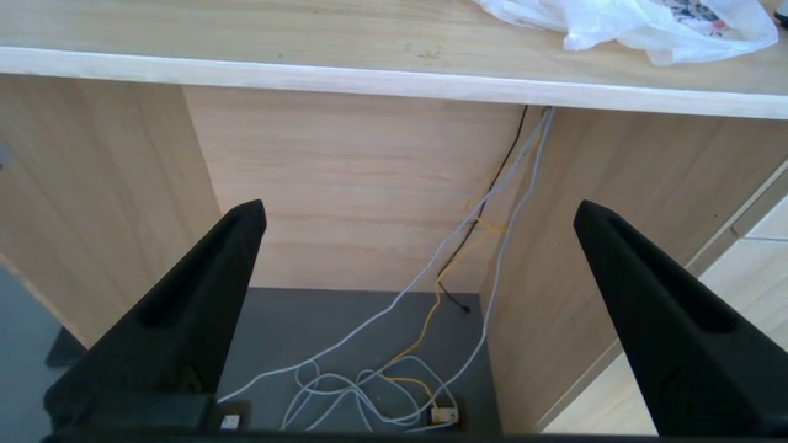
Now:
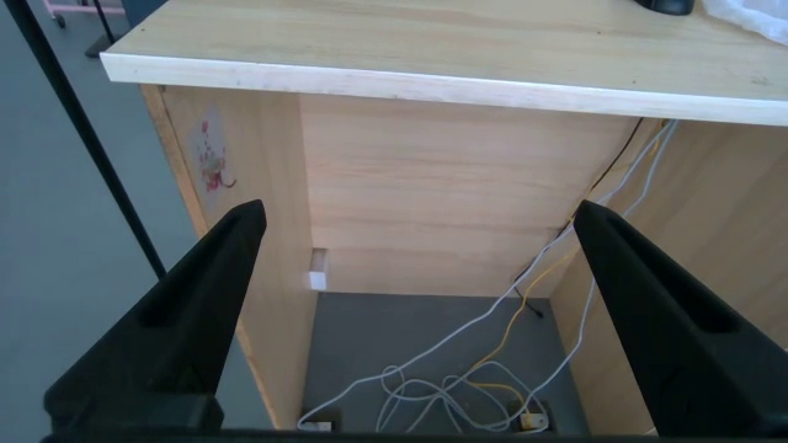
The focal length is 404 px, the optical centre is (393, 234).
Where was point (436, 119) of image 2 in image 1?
[320, 112]
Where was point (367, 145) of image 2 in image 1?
[258, 139]
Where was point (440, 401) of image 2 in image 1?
[351, 395]
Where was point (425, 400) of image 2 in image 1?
[336, 394]
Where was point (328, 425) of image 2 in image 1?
[236, 418]
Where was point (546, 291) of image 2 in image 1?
[471, 285]
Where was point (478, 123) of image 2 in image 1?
[362, 115]
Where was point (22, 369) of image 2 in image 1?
out of view
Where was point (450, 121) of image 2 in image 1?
[333, 113]
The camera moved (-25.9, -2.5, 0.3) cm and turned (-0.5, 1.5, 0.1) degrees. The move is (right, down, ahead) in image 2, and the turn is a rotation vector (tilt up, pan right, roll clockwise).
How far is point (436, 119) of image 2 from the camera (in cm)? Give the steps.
Match in image 1: (320, 112)
Lens distortion: small
Without the rotation = (320, 112) rotated by (0.5, -1.5, -0.1) degrees = (309, 108)
Shift in x = 309 - 436 = -127 px
Pixels from centre = 309 - 393 = -84 px
Depth = (focal length * move right - pixels from centre * move ahead) / shift = (404 * (-25.9) - (-84) * 0.3) / (-127) = (-10463.6 - (-25.2)) / (-127) = -10438.4 / (-127) = 82.2 cm
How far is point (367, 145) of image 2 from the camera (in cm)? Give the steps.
Match in image 1: (258, 139)
Lens distortion: small
Without the rotation = (258, 139) rotated by (0.5, -1.5, -0.1) degrees = (246, 135)
Shift in x = 246 - 367 = -121 px
Pixels from centre = 246 - 393 = -147 px
Depth = (focal length * move right - pixels from centre * move ahead) / shift = (404 * (-25.9) - (-147) * 0.3) / (-121) = (-10463.6 - (-44.1)) / (-121) = -10419.5 / (-121) = 86.1 cm
